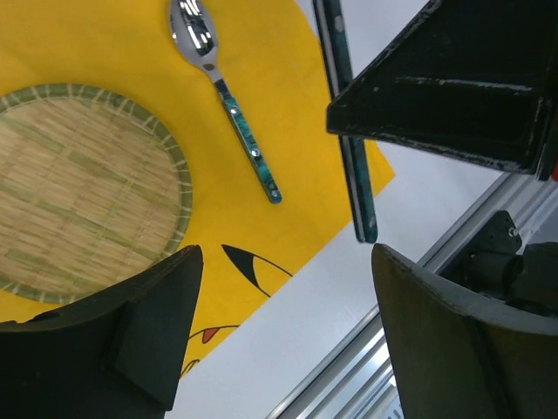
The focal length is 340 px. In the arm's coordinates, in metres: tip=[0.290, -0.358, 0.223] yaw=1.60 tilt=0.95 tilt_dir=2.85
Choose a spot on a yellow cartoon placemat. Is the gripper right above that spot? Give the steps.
Yellow cartoon placemat: pixel (105, 44)
Spot straight below the gripper: (205, 231)
Offset right in the picture: about -0.087 m
Offset up in the picture: about 0.166 m
Picture right, in the arm's axes = (cos(yaw), sin(yaw)) = (cos(1.60), sin(1.60)) = (-0.029, 1.000)
Picture up, in the arm's axes = (-sin(yaw), cos(yaw)) = (-1.000, -0.029)
Move = offset right * picture right + offset up * picture up = -0.087 * (-0.029, 1.000) + 0.166 * (-1.000, -0.029) = (-0.163, -0.092) m
New position = tip + move = (0.290, -0.358) + (-0.163, -0.092) = (0.127, -0.450) m
Length of the move = sqrt((-0.163)^2 + (-0.092)^2) = 0.187 m
Lined up (within 0.02 m)? 0.187 >= 0.02, so no
